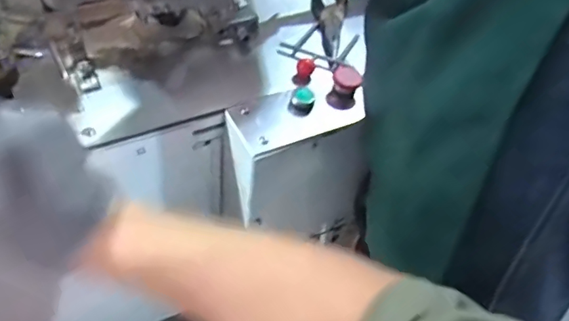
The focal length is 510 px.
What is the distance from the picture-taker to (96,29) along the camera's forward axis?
2.179 ft

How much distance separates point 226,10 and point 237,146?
0.20 m

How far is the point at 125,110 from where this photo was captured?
0.57 meters

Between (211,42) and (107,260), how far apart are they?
43.5 centimetres

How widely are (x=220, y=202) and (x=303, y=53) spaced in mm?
228

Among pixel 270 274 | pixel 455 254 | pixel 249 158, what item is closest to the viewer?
pixel 270 274

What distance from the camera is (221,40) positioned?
67.2 cm

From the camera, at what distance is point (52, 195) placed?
282 mm

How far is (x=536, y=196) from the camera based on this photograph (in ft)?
1.07

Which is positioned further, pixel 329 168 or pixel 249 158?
pixel 329 168

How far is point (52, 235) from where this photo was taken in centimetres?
28.2

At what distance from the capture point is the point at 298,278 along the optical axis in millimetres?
320

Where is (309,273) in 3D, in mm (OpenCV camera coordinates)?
(15, 70, 322)

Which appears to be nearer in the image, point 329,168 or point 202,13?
point 202,13

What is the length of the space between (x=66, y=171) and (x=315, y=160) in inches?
19.40

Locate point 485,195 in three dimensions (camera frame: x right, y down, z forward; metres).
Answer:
(0.131, 0.023, 0.342)

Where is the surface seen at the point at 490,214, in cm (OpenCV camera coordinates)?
(13.7, 3.5, 35.1)

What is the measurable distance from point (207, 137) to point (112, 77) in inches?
5.25

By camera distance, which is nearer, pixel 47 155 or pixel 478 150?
pixel 47 155

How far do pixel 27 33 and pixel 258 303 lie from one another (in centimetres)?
49.1

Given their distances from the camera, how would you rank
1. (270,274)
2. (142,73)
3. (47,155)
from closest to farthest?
(47,155) < (270,274) < (142,73)

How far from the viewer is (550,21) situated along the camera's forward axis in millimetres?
264

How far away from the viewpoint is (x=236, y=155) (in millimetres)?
600
